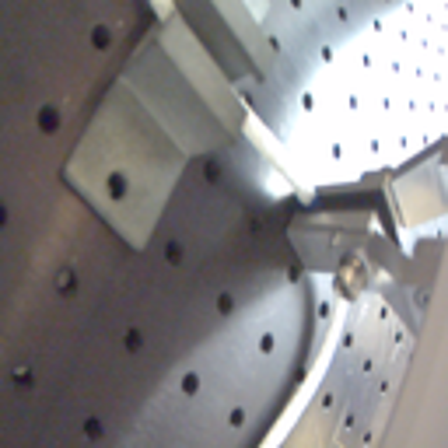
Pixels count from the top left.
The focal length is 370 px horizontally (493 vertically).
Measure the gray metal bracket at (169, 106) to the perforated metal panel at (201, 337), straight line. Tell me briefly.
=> roughly 59 mm
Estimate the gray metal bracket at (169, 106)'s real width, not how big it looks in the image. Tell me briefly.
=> I'd put it at 29 mm.
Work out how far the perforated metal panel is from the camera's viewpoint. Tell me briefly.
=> The camera is 122 mm from the perforated metal panel.
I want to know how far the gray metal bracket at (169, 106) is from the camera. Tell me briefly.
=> Close to 98 mm.
